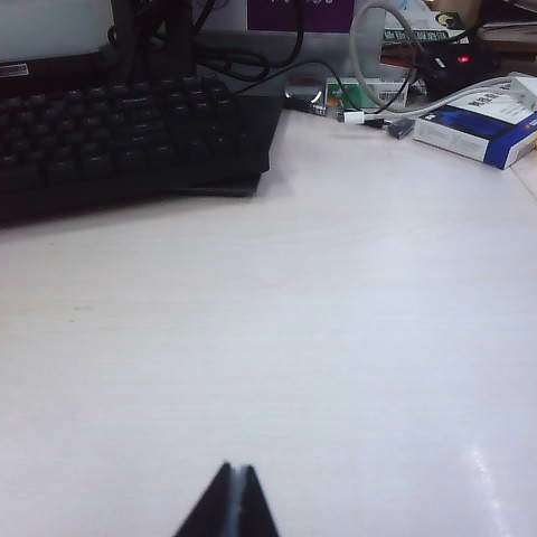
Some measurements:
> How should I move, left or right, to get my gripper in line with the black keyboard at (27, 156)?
left
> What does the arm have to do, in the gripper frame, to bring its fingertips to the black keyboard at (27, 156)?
left 181 mm, down 28 mm and forward 296 mm
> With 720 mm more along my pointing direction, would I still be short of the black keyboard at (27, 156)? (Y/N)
N
